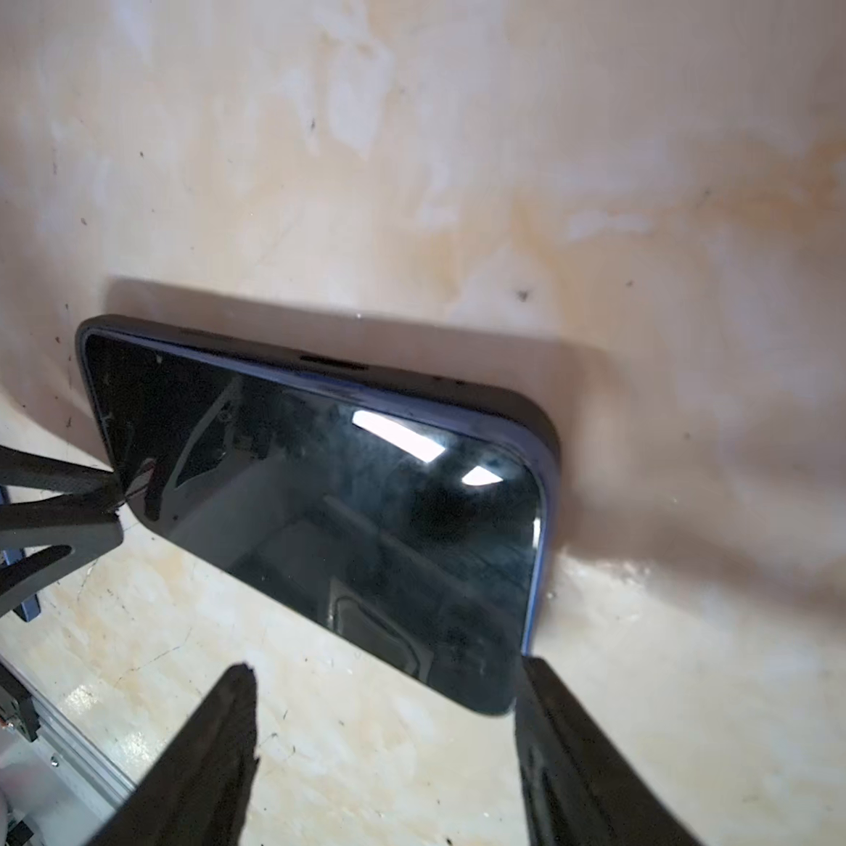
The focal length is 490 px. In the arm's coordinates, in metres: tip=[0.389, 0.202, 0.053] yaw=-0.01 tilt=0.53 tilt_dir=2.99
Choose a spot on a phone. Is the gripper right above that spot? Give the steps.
Phone: pixel (358, 485)
Where the gripper would land: (441, 602)
Gap right in the image: about -0.021 m
Gap up in the image: about 0.026 m
Image right, in the arm's axes = (cos(yaw), sin(yaw)) = (cos(-0.01), sin(-0.01)) = (1.000, -0.010)
Image up, in the arm's axes = (-sin(yaw), cos(yaw)) = (0.010, 1.000)
Move = gap right * image right + gap up * image up = -0.021 * (1.000, -0.010) + 0.026 * (0.010, 1.000) = (-0.021, 0.026) m
New position = tip + move = (0.389, 0.202) + (-0.021, 0.026) = (0.368, 0.228) m
Distance to move = sqrt((-0.021)^2 + 0.026^2) = 0.033 m
Lined up (within 0.02 m)? 0.033 >= 0.02, so no
